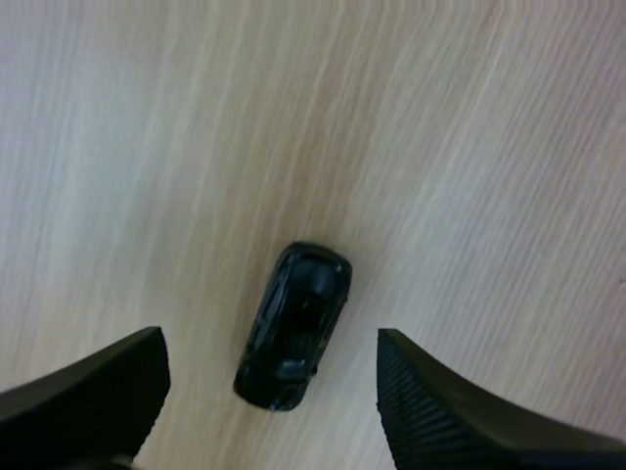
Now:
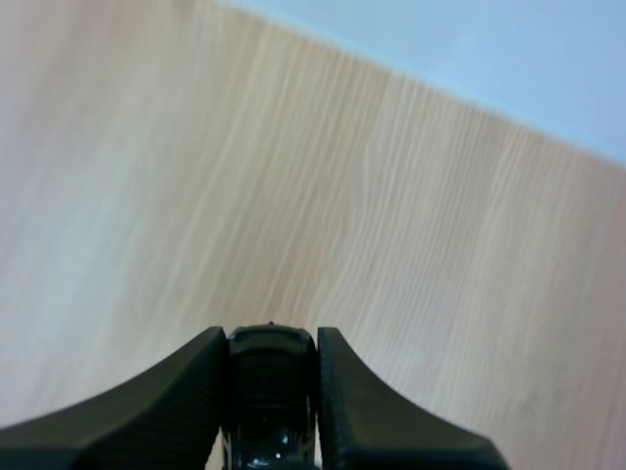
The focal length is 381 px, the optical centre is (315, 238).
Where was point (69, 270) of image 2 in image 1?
[66, 100]
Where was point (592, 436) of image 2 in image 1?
out of view
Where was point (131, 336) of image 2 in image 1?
[151, 184]
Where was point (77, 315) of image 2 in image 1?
[84, 159]
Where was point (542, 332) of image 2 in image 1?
out of view
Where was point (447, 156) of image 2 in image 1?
out of view
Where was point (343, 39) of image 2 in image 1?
out of view
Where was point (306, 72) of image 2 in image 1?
out of view
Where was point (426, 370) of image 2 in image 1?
[517, 230]
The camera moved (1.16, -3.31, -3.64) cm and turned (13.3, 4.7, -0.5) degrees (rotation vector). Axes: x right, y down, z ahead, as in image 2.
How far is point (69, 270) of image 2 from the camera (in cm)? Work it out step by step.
Same point in image 1: (66, 100)
Lens distortion: small
With the camera's turn undone = (66, 100) rotated by (-13.3, -4.7, 0.5) degrees = (36, 187)
Shift in y = 187 − 270 = -83 px
Pixels from centre = 187 − 238 = -51 px
Depth = (focal length × move down − pixels from centre × move ahead) / shift = (381 × (-3.31) − (-51) × (-3.64)) / (-83) = (-1261.11 − 185.64) / (-83) = -1446.75 / (-83) = 17.4 cm
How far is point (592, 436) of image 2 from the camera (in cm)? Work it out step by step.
Same point in image 1: out of view, so can't triangulate
Depth ≈ 19.6 cm
